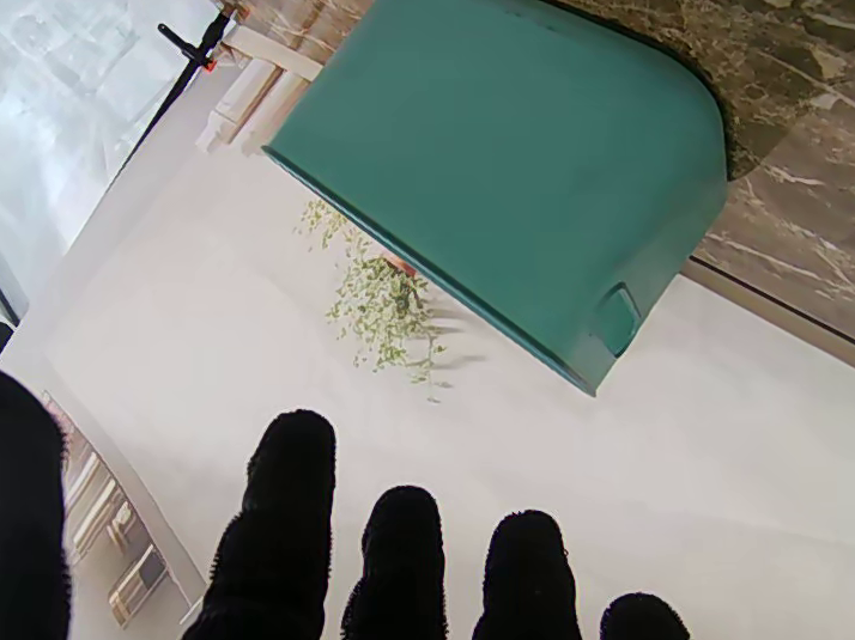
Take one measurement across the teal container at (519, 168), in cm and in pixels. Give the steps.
Real span ≈ 14.7 cm
Edge pixels: (425, 275), (611, 22)
Apparent span = √((611 − 425)² + (275 − 22)²) = 314 px
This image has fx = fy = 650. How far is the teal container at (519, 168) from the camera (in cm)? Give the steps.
Depth = focal length × real span ÷ apparent span = 650 × 14.7 ÷ 314 = 30.4 cm
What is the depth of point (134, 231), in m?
1.179
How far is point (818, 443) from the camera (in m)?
0.533
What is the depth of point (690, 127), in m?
0.300
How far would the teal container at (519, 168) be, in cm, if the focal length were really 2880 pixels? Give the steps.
Depth = focal length × real span ÷ apparent span = 2880 × 14.7 ÷ 314 = 134.8 cm
